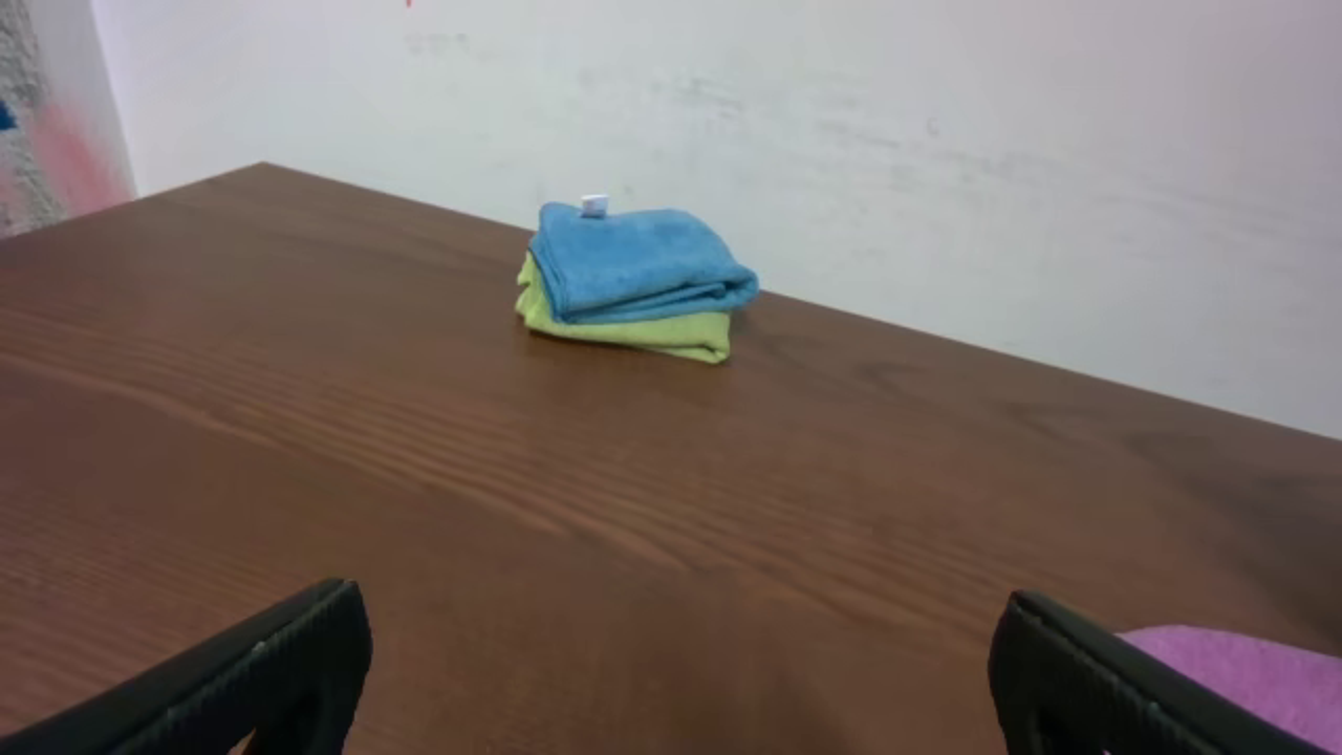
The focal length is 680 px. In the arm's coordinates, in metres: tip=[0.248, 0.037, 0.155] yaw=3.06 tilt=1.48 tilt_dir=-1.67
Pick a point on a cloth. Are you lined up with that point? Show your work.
Cloth: at (1259, 676)
Going straight down, the gripper lands: below the picture
Offset right in the picture ≈ 0.318 m
Offset up in the picture ≈ 0.141 m
Picture right, in the arm's axes = (cos(yaw), sin(yaw)) = (cos(3.06), sin(3.06)) = (-0.997, 0.082)
Picture up, in the arm's axes = (-sin(yaw), cos(yaw)) = (-0.082, -0.997)
Move = offset right · picture right + offset up · picture up = 0.318 · (-0.997, 0.082) + 0.141 · (-0.082, -0.997) = (-0.329, -0.115) m
Target = tip + move = (0.248, 0.037) + (-0.329, -0.115) = (-0.081, -0.078) m
Distance to move = √((-0.329)² + (-0.115)²) = 0.349 m
Lined up (within 0.02 m)? 0.349 ≥ 0.02, so no
